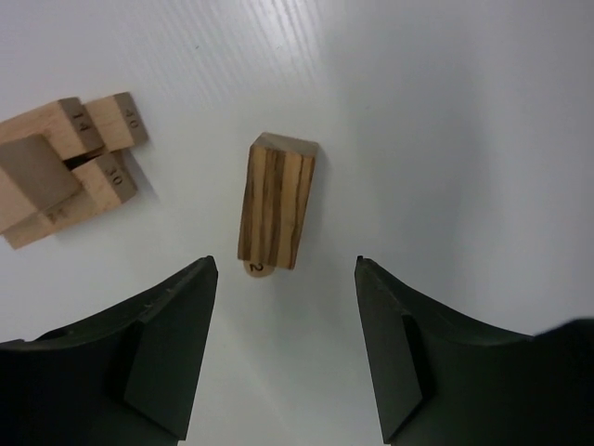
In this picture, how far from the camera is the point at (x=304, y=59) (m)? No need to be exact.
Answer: 0.17 meters
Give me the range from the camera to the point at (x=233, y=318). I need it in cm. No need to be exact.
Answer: 24 centimeters
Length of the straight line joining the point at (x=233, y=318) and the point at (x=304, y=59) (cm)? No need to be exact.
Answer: 16 centimeters
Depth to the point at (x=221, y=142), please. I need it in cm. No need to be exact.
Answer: 19 centimeters
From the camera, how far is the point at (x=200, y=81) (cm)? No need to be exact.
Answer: 18 centimeters
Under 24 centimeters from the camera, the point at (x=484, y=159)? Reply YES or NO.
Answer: YES
